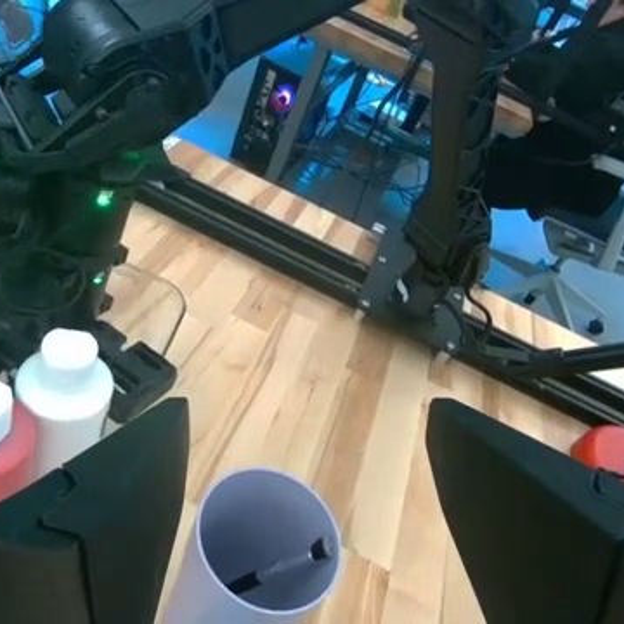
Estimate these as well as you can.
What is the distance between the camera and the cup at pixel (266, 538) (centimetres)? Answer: 32.6 centimeters
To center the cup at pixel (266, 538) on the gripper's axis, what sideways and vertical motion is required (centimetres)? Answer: 1.2 centimeters left, 17.6 centimeters down
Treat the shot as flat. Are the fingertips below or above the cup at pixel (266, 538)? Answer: above
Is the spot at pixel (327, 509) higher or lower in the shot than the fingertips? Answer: lower
